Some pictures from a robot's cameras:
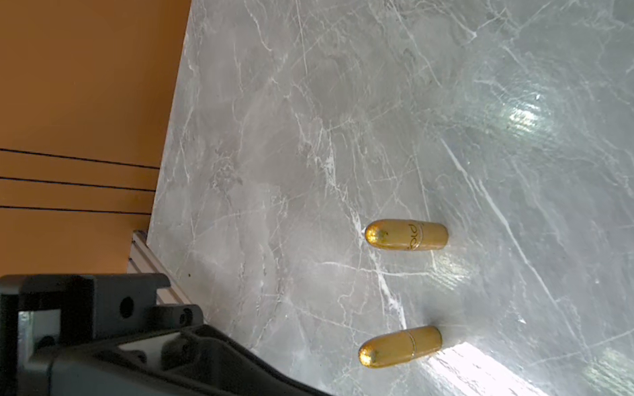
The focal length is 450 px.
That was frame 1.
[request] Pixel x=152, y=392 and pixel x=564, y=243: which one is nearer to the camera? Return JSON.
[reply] {"result": "pixel x=152, y=392"}
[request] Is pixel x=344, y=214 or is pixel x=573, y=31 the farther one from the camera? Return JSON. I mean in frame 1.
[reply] {"result": "pixel x=344, y=214"}
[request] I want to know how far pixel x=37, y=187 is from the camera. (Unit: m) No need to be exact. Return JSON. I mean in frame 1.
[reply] {"result_m": 0.61}
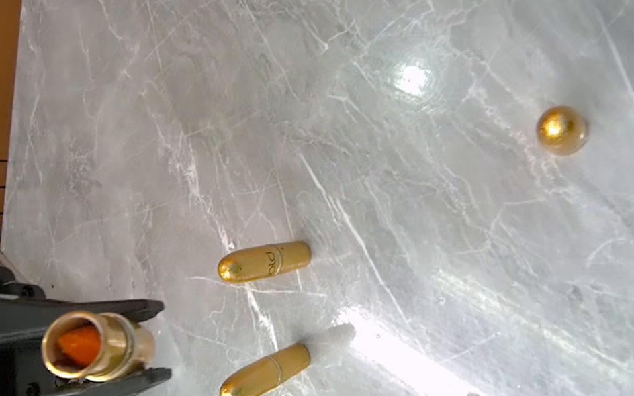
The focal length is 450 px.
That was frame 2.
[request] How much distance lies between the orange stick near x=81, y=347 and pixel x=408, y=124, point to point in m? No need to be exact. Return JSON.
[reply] {"result_m": 0.20}
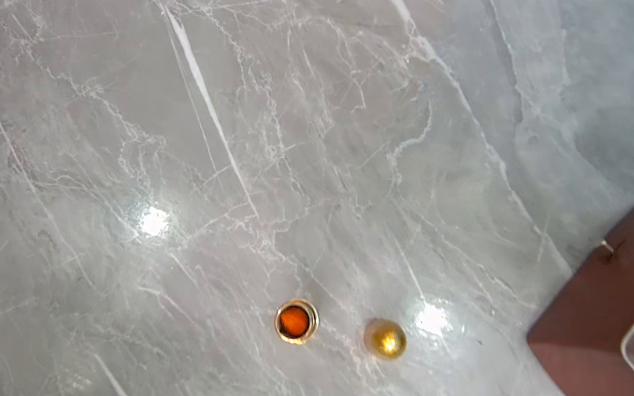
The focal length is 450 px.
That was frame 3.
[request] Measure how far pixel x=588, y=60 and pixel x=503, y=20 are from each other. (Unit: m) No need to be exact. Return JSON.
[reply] {"result_m": 0.05}
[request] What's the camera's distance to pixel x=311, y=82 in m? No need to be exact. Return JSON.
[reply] {"result_m": 0.27}
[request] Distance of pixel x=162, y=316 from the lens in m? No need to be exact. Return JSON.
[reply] {"result_m": 0.25}
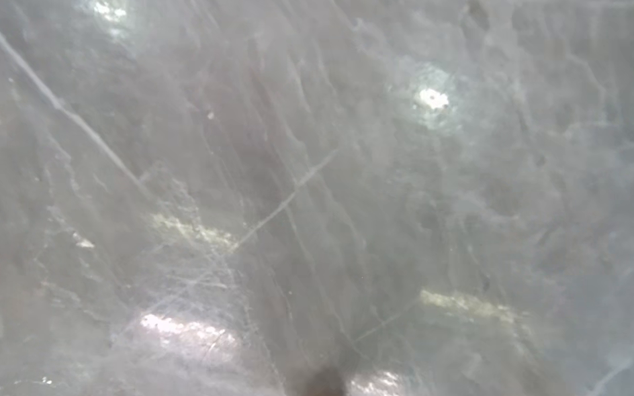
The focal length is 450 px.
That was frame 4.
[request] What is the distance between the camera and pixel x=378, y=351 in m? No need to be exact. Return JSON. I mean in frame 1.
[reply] {"result_m": 0.27}
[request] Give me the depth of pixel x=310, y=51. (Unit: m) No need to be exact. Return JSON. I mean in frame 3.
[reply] {"result_m": 0.28}
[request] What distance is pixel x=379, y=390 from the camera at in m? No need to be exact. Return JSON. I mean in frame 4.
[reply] {"result_m": 0.12}
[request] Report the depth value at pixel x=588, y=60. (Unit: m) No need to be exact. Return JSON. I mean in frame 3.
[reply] {"result_m": 0.27}
